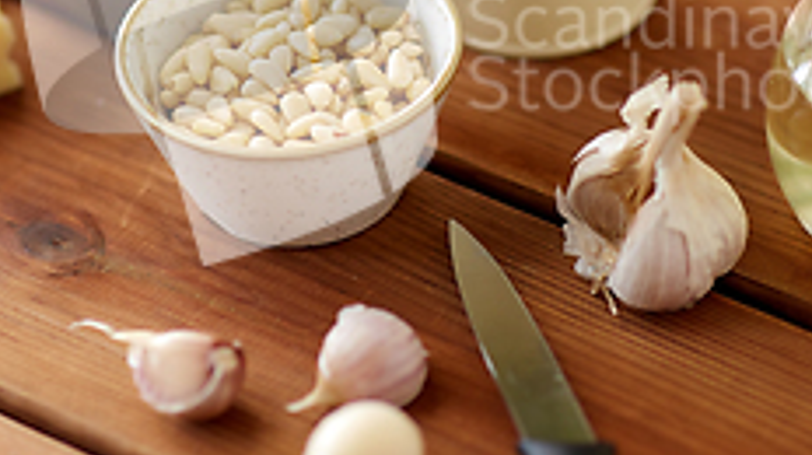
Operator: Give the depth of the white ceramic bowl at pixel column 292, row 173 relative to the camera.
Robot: 722 mm
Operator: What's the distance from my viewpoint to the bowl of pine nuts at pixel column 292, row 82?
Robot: 752 mm
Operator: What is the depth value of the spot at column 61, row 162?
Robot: 792 mm
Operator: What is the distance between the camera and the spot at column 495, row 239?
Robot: 758 mm
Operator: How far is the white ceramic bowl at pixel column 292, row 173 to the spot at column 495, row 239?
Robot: 72 mm
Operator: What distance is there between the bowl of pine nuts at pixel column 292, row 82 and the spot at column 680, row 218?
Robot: 121 mm
